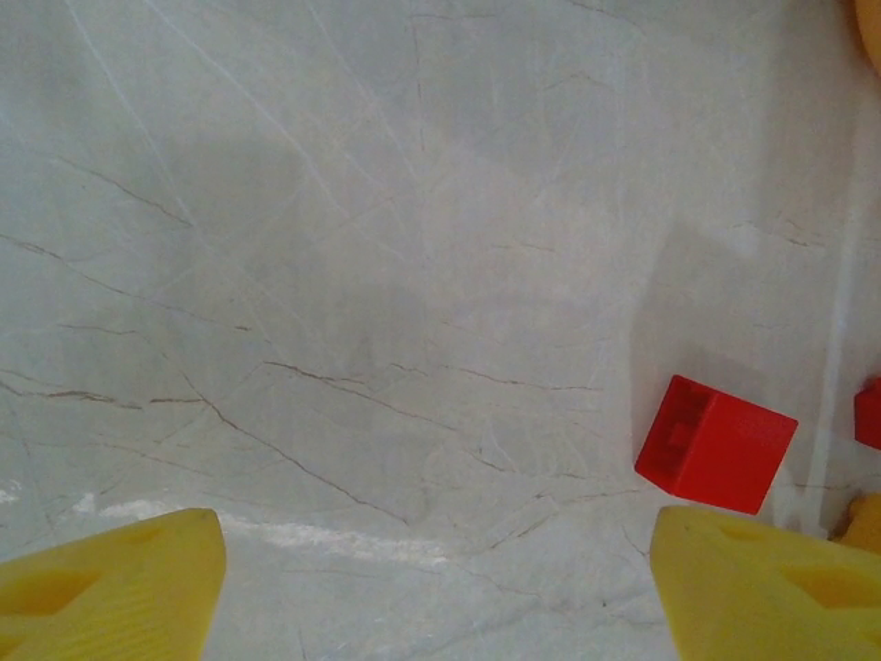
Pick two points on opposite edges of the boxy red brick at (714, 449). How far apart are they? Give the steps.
Real span ≈ 4.1 cm
Edge pixels: (653, 425), (776, 474)
Apparent span = √((776 - 653)² + (474 - 425)²) = 132 px
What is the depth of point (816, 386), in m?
0.182
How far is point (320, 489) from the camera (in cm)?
12.7
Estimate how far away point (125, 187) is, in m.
0.100
